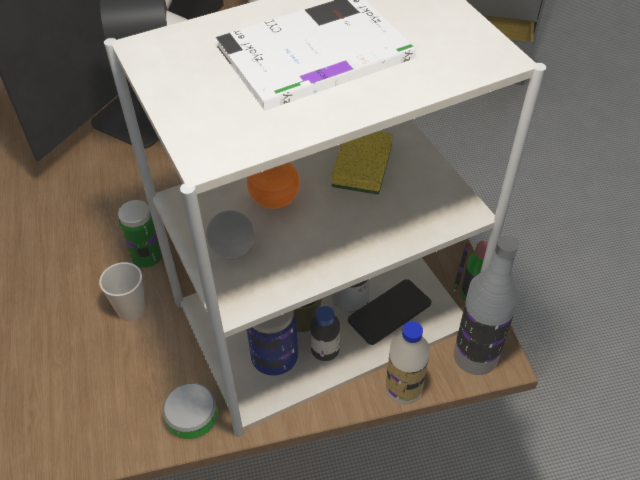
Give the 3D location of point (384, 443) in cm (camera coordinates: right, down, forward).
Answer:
(16.8, 53.0, 193.8)

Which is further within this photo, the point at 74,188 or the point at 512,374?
the point at 74,188

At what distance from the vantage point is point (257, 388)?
1.222 m

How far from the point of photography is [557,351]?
6.925 feet

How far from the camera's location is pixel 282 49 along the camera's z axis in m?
0.881

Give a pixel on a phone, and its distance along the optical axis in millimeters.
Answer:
(389,311), 1308 millimeters

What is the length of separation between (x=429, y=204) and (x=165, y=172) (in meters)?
0.674

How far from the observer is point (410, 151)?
1184mm

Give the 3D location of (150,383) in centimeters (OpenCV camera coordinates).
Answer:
(-28.4, 24.0, 124.4)

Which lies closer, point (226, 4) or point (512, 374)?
point (512, 374)

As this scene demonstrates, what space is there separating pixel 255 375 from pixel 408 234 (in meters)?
0.370

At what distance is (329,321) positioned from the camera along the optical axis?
3.879 feet

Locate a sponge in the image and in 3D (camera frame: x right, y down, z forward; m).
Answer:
(362,163), at (0.065, -0.116, 1.131)

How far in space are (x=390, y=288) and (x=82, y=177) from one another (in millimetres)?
695

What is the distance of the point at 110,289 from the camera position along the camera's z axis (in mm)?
1304

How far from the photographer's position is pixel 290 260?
1044 mm

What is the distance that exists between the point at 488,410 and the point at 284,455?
55.8 cm

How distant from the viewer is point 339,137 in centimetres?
80.7

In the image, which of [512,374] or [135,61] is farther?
[512,374]
